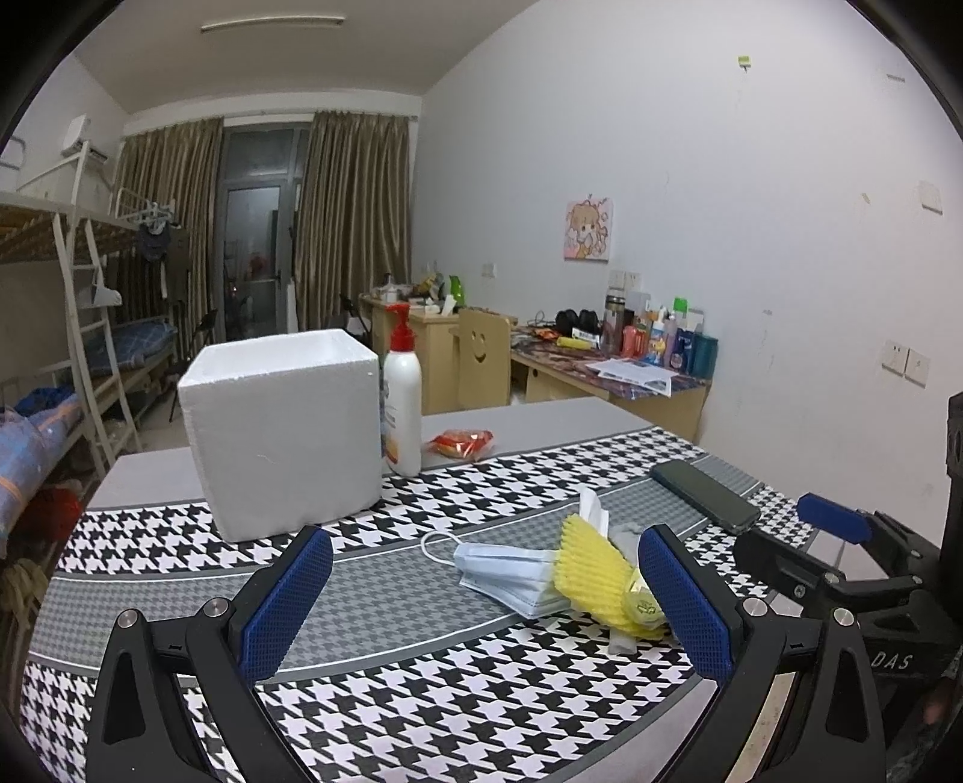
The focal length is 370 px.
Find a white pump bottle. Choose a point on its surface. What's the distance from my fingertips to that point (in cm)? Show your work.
Where the fingertips would meet: at (483, 516), depth ~ 13.1 cm
White pump bottle: at (402, 398), depth ~ 39.4 cm
Forward = object depth - fingertip depth = 39.4 - 13.1 = 26.3 cm
Right of the fingertips ~ -8.9 cm
Down from the fingertips ~ -5.7 cm
Distance = sqrt(forward**2 + right**2 + down**2) = sqrt(26.3**2 + (-8.9)**2 + (-5.7)**2) = 28.3 cm
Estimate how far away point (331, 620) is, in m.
0.23
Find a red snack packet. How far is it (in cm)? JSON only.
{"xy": [461, 443], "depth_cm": 48.1}
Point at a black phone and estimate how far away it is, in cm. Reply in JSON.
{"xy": [705, 494], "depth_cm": 40.4}
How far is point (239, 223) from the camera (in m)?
2.73
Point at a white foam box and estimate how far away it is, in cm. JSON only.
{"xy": [283, 434], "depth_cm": 27.7}
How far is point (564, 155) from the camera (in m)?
1.52
